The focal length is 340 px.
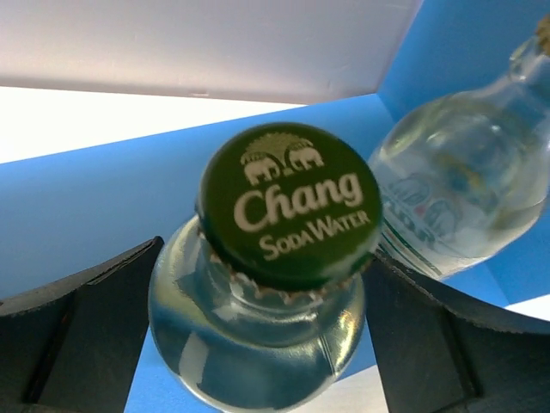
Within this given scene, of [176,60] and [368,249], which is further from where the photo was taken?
[176,60]

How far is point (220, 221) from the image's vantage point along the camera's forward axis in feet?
0.246

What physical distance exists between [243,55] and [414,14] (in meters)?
0.133

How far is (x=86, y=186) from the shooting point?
0.769ft

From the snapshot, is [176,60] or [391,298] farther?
[176,60]

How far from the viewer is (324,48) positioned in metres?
0.268

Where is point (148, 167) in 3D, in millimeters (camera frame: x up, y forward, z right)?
(31, 248, -93)

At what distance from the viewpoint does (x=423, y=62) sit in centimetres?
25.0

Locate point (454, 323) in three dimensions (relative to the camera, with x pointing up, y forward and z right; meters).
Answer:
(-0.024, 0.070, 0.038)

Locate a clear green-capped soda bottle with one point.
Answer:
[289, 206]

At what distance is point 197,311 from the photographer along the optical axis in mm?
110

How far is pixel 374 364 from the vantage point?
20.3 centimetres

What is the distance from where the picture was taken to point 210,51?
26.6 cm

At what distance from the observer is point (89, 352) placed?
0.090 meters

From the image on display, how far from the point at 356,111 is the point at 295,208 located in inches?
9.66

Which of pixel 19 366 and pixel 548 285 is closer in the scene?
pixel 19 366

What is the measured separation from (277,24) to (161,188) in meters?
0.148

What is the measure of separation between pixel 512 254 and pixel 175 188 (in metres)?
0.232
